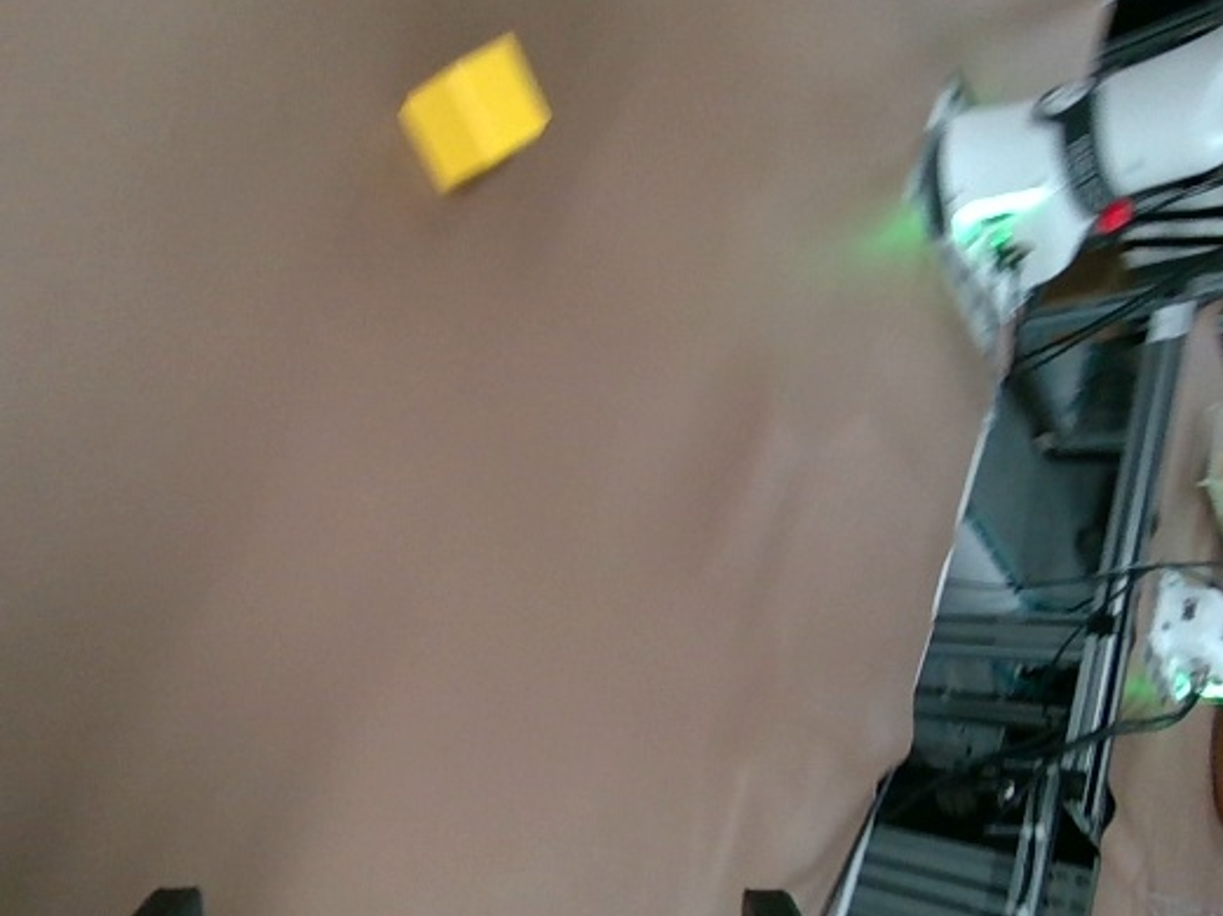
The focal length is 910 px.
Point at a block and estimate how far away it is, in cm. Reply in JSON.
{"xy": [475, 111], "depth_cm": 49.3}
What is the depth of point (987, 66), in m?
1.025
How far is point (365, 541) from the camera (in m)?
0.487
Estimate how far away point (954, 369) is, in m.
0.952
